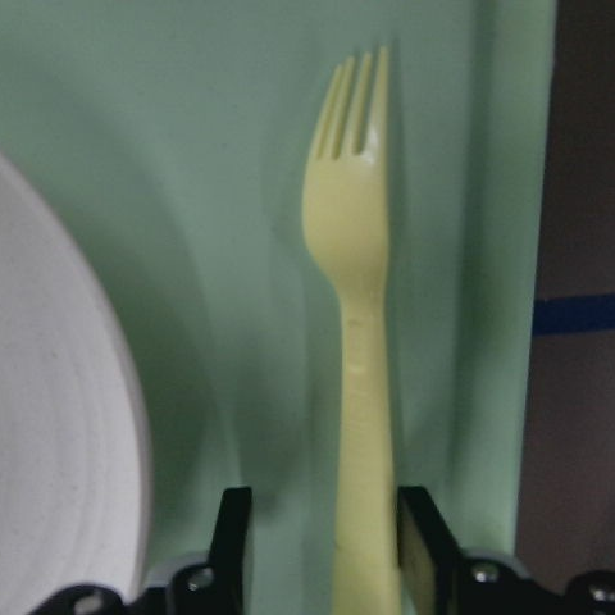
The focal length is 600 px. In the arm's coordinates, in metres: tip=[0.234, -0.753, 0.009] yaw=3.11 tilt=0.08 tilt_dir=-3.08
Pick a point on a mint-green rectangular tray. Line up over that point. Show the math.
Mint-green rectangular tray: at (156, 118)
Going straight down, the gripper lands at: (325, 523)
Offset right in the image: about -0.039 m
Offset up in the image: about 0.106 m
Image right, in the arm's axes = (cos(yaw), sin(yaw)) = (cos(3.11), sin(3.11)) = (-1.000, 0.032)
Image up, in the arm's axes = (-sin(yaw), cos(yaw)) = (-0.032, -1.000)
Move = offset right * image right + offset up * image up = -0.039 * (-1.000, 0.032) + 0.106 * (-0.032, -1.000) = (0.036, -0.107) m
Goal = tip + move = (0.234, -0.753) + (0.036, -0.107) = (0.270, -0.860) m
Distance to move = sqrt(0.036^2 + (-0.107)^2) = 0.113 m
Lined up already (within 0.02 m)? 0.113 >= 0.02, so no
